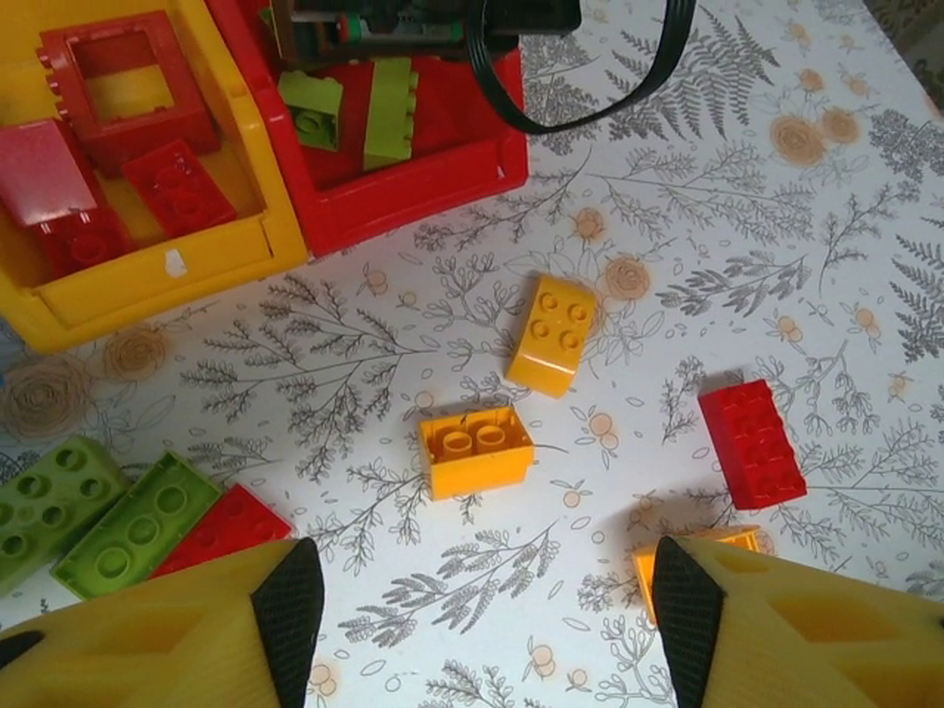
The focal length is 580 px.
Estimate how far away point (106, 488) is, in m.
0.235
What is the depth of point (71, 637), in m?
0.062
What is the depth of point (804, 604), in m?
0.069
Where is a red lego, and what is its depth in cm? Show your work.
Location: (742, 419)
Opposite edges: (733, 387), (773, 504)
Size in the image = √((773 - 733)² + (504 - 387)²) = 124 px
True size ≈ 6.2 cm
Distance = focal length × true size / size in the image = 580 × 6.2 / 124 = 29.0 cm
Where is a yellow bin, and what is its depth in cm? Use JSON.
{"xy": [61, 313], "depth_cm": 23.3}
